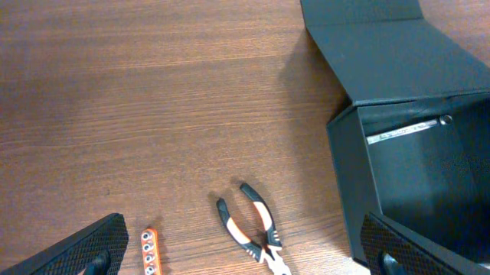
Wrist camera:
left/right distance from the fingertips to the lid at pixel (x=399, y=63)
I need it in cm. Format: JSON Use signs: + is left.
Answer:
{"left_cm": -20.5}
left/right distance from the fingertips to the orange-and-black pliers at pixel (x=262, y=253)
I need it in cm. Format: JSON Count left as positive.
Answer:
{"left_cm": -2.1}
left/right distance from the fingertips to the orange socket rail at pixel (x=148, y=235)
I need it in cm. Format: JSON Use signs: + is left.
Answer:
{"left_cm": 11.5}
How far to go forward till I'm level with the orange socket rail at pixel (x=148, y=235) in cm? Format: JSON
Answer:
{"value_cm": 14.3}
What's the image-vertical offset of the orange socket rail at pixel (x=148, y=235) from the gripper's line in the wrist camera in cm? Format: JSON Use signs: + is down.
Answer:
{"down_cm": 16.3}
find the forward offset of the lid at pixel (x=399, y=63) from the fingertips along the gripper's axis
I need it in cm. Format: JSON
Answer:
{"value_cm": 26.9}
